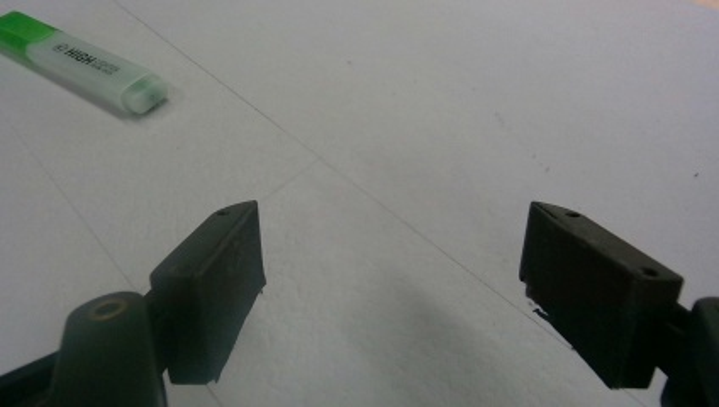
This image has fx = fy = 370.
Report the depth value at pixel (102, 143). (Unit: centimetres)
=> 17.4
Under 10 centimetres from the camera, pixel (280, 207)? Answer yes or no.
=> No.
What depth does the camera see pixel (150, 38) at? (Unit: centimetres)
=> 22.5
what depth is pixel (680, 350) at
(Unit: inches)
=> 2.5
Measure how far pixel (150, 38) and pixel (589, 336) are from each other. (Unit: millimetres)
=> 264
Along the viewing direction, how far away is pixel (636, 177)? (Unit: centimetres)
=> 17.6
